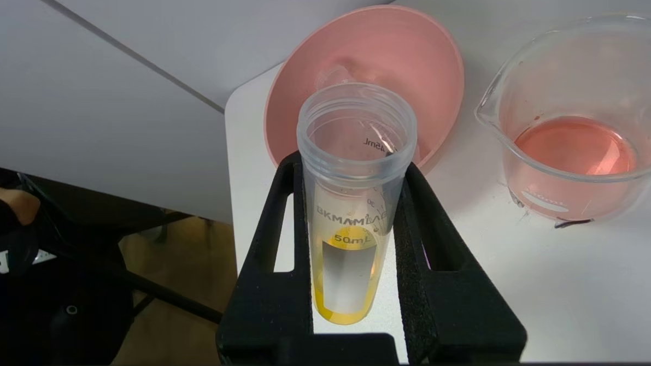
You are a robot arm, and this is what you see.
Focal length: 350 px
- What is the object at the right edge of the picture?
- It is a clear beaker with a pinkish liquid in it.
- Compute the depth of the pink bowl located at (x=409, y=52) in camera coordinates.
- 11 inches
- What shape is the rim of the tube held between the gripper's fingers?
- Round, like a circle
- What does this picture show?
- A black gripper holds a clear plastic tube with some yellow liquid over a white surface, near a pink bowl and a clear beaker of pinkish liquid.
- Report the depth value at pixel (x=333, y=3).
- 13 inches
